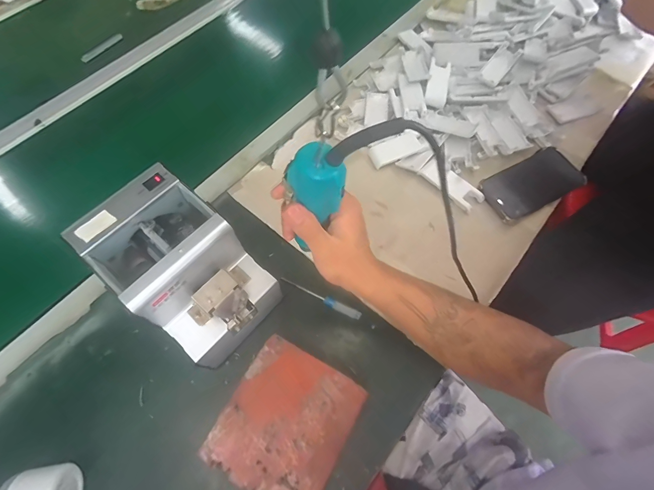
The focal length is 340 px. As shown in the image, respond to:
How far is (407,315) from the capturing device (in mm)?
378

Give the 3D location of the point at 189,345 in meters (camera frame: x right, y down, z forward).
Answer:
(-0.147, 0.107, 0.363)

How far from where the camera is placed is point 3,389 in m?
0.404

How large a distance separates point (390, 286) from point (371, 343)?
0.113m

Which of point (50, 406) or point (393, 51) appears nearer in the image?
point (50, 406)

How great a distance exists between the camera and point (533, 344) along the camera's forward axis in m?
0.375

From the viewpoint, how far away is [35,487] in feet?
1.110

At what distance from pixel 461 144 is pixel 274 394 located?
1.507ft

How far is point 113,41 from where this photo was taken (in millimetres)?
708

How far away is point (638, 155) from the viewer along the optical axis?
0.891 meters

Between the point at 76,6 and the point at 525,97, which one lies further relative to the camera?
the point at 76,6

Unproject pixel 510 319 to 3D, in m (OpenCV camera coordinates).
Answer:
(0.211, 0.086, 0.391)

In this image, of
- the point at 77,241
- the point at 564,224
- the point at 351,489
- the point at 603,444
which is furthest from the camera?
the point at 564,224

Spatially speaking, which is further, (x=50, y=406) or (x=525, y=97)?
(x=525, y=97)

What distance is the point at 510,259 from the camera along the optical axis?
49.6 centimetres

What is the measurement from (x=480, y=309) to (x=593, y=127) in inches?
17.65

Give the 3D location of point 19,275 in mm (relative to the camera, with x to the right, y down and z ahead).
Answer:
(-1217, 123, 1351)

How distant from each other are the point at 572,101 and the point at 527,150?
6.09 inches

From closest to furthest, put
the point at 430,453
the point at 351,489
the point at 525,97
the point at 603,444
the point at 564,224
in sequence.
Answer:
the point at 603,444 < the point at 351,489 < the point at 430,453 < the point at 525,97 < the point at 564,224

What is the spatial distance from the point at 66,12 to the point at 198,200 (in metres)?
0.813

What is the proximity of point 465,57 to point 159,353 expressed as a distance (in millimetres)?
708

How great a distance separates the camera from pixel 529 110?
591 millimetres

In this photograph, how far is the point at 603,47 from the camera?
0.661 m
